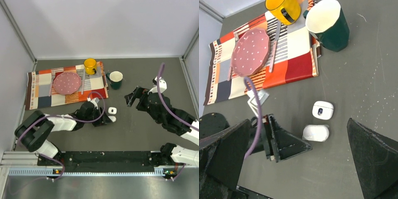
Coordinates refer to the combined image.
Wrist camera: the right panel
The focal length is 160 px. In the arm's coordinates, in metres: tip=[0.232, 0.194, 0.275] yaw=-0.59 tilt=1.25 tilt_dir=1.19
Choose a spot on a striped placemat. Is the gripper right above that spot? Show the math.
Striped placemat: at (295, 62)
Going straight down, the gripper lands at: (360, 141)
Offset right in the image ≈ -0.166 m
Offset up in the image ≈ 0.243 m
Image right, in the arm's axes = (cos(yaw), sin(yaw)) = (cos(-0.59), sin(-0.59)) = (0.831, -0.556)
Image up, in the arm's axes = (-sin(yaw), cos(yaw)) = (0.556, 0.831)
Move = offset right × image right + offset up × image up = -0.166 × (0.831, -0.556) + 0.243 × (0.556, 0.831) = (-0.003, 0.294) m
Goal = tip + move = (0.232, 0.194) + (-0.003, 0.294) = (0.229, 0.488) m
Distance to move = √((-0.003)² + 0.294²) = 0.294 m
Lined up (within 0.02 m)? 0.294 ≥ 0.02, so no
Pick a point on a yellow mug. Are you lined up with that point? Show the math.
Yellow mug: at (282, 8)
Going straight down, the gripper lands at: (360, 141)
Offset right in the image ≈ -0.162 m
Offset up in the image ≈ 0.382 m
Image right, in the arm's axes = (cos(yaw), sin(yaw)) = (cos(-0.59), sin(-0.59)) = (0.831, -0.556)
Image up, in the arm's axes = (-sin(yaw), cos(yaw)) = (0.556, 0.831)
Move = offset right × image right + offset up × image up = -0.162 × (0.831, -0.556) + 0.382 × (0.556, 0.831) = (0.078, 0.408) m
Goal = tip + move = (0.232, 0.194) + (0.078, 0.408) = (0.310, 0.602) m
Distance to move = √(0.078² + 0.408²) = 0.415 m
Lined up (within 0.02 m)? 0.415 ≥ 0.02, so no
